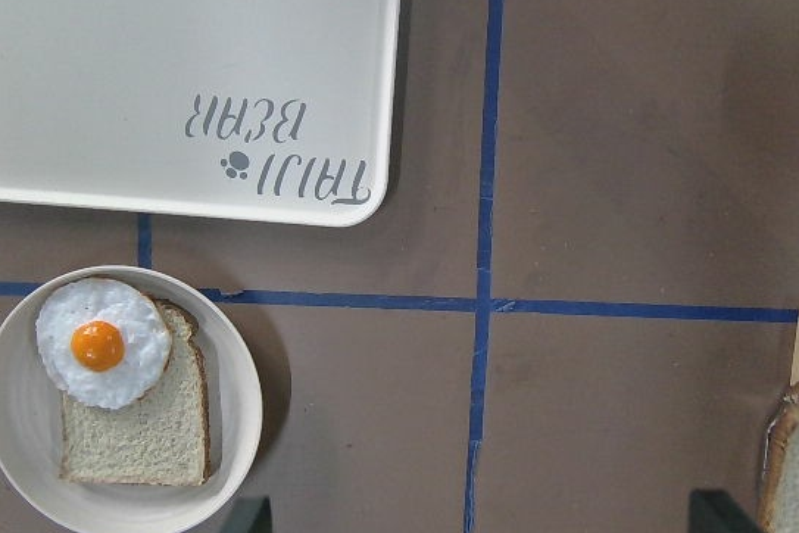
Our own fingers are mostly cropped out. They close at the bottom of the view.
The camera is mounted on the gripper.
> Exercise: find the lateral displacement from the fingertips to the fried egg. Give it in centimetres. Leave out the unit. Positive means right.
-23.0
> Estimate the camera's range to the fried egg. Give it in centimetres. Leave out the unit.
46.3
> fingertips to the tray at (x=189, y=62), forward component along the gripper's axis only in centimetres? Leave out the unit.
33.3
> If you want to line up with the tray at (x=189, y=62), is it a left or a right move?
left
> What up/down adjustment of the end effector, in its own frame, centers it on the tray at (x=189, y=62) in centimetres? Leave out the unit. Use signs: + is down.
-16.0
